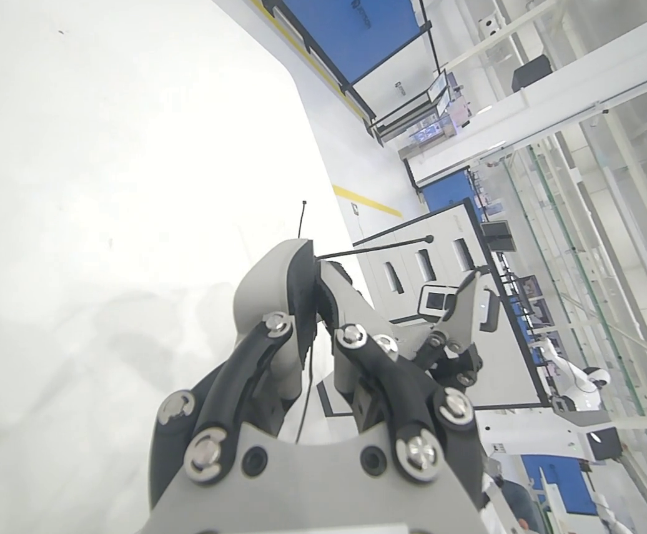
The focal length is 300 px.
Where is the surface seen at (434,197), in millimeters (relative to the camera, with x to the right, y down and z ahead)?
(1610, -1007, 4086)

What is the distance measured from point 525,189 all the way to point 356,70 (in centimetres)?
302.0

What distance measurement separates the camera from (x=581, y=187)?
12.517 ft

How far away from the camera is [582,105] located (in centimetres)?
280.6

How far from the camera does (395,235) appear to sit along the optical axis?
3.432 feet

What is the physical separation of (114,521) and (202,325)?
0.408 feet

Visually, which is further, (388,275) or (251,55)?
(388,275)

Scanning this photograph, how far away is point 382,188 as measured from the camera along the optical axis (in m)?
2.99

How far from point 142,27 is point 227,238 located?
0.24m

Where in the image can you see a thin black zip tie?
(375, 249)

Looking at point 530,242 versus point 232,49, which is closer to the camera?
point 232,49

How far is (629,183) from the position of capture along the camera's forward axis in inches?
132.95

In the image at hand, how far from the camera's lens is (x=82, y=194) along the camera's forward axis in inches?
7.44

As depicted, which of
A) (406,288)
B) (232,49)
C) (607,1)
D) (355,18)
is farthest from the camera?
(607,1)

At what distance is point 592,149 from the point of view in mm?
3543

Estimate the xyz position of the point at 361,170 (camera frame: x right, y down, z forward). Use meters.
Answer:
(0.353, -0.908, 2.615)

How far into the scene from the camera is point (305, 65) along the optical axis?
2.24 metres

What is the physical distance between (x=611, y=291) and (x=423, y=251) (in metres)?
4.41
